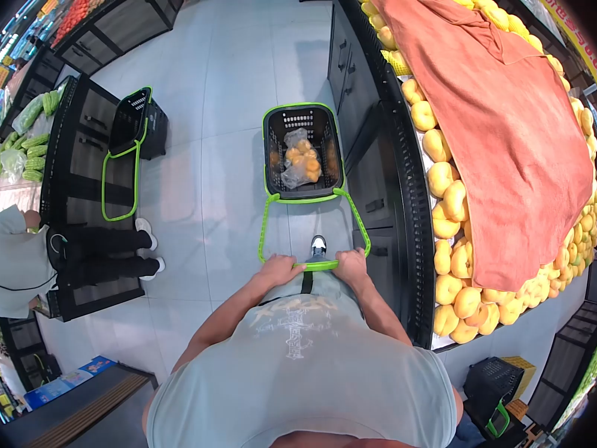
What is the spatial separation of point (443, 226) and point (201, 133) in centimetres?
162.0

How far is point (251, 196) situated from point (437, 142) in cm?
120.5

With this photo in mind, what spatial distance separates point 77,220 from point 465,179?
169.0 centimetres

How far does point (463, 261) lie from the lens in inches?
16.57

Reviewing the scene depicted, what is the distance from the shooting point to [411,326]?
0.590m

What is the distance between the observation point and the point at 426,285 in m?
0.541

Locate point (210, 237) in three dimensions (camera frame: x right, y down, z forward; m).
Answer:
(-0.598, 0.094, 1.481)

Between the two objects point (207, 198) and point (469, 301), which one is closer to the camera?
point (469, 301)

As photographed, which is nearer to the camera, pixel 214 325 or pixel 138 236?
pixel 214 325

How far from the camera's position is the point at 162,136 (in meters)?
1.436

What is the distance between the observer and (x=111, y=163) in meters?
1.220

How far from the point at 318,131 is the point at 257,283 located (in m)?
1.021

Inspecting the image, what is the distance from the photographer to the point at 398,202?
0.639m

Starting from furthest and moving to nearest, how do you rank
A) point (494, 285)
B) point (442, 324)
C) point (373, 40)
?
point (373, 40) > point (442, 324) > point (494, 285)

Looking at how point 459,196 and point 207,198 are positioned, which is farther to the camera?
point 207,198

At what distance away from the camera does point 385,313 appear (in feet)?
1.566

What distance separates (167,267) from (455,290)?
170.8 cm

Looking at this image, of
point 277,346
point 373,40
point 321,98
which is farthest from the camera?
point 321,98

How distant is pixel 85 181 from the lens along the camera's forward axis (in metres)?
0.969

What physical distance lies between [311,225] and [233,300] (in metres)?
0.988

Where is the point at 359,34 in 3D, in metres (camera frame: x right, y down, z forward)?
(0.240, -0.703, 0.611)

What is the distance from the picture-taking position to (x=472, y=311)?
0.427m

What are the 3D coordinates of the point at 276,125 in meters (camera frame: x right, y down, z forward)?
(-0.120, -0.550, 1.192)
